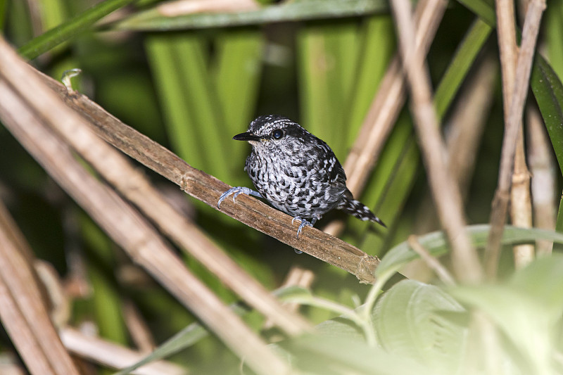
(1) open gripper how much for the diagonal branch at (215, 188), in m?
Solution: ~0.015 m
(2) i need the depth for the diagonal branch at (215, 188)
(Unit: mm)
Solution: ~480 mm
